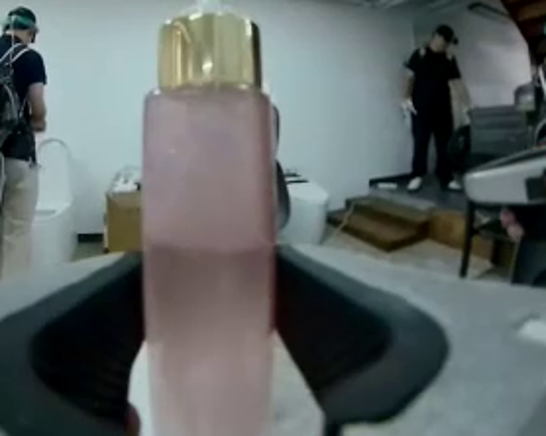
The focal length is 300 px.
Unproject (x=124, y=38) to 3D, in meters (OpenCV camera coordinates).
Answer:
(-1.232, -1.467, 1.950)

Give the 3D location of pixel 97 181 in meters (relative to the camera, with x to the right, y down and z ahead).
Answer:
(-1.458, -0.227, 2.226)

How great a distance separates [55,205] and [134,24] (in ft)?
5.470

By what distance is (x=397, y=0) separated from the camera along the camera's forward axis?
107.78 inches

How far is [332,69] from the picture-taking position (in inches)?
115.48

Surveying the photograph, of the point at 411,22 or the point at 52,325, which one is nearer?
the point at 52,325

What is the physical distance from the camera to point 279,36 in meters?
2.568

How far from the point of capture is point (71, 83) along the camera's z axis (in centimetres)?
188.0

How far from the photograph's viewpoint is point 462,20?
3.338 metres

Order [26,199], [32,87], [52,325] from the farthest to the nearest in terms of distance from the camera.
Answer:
[26,199] → [32,87] → [52,325]

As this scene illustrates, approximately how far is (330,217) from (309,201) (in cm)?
72.8

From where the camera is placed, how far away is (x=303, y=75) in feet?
9.159

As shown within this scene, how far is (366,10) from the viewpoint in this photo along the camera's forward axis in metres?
2.963

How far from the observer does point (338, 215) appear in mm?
3183

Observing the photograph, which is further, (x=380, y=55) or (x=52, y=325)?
(x=380, y=55)

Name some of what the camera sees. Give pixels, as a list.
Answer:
- pink pump bottle (211, 293)

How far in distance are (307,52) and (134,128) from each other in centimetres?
190.9

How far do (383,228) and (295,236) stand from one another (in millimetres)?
784
